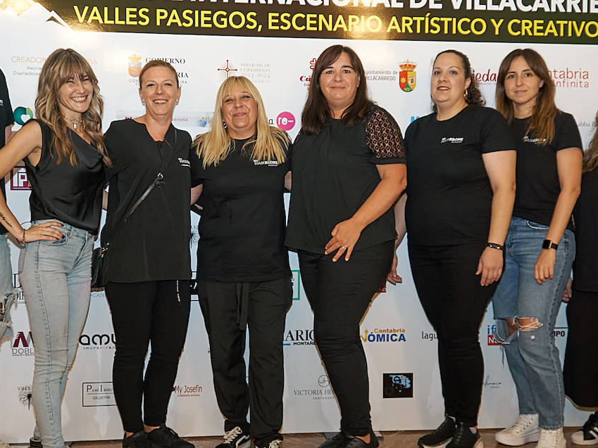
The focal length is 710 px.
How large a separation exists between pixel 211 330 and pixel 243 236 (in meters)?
0.42

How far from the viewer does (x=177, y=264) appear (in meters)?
2.85

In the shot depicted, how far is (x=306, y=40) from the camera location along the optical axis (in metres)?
3.40

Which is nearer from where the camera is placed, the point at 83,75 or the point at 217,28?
the point at 83,75

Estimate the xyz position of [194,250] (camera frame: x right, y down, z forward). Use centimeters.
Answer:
(-49, 12, 331)

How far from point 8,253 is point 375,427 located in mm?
1874

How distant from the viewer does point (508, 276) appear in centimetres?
314

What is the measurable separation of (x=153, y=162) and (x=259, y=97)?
519 mm

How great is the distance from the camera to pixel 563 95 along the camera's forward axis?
3555mm

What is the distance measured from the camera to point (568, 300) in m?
3.30

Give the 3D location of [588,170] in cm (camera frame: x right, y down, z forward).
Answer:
(127, -23, 312)

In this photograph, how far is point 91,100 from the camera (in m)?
2.76

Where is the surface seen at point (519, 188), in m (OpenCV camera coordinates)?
(0.95, -0.15, 3.06)

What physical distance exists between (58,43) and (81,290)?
121cm

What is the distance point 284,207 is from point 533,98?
118 centimetres

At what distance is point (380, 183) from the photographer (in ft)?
9.14

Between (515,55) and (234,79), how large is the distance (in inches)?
48.2

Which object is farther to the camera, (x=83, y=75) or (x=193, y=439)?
(x=193, y=439)

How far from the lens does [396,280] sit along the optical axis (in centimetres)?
337

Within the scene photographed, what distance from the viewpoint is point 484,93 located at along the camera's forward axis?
3.49 m
